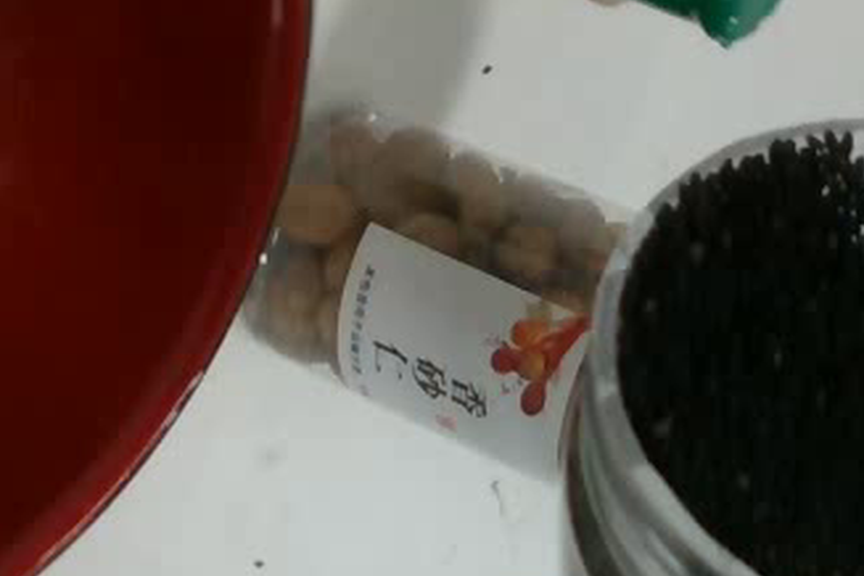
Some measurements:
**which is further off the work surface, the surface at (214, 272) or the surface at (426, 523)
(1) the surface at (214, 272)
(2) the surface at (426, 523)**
1

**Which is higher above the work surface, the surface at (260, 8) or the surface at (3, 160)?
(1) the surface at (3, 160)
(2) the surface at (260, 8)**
2

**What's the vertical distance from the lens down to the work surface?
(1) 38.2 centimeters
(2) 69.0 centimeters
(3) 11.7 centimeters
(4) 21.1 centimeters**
4

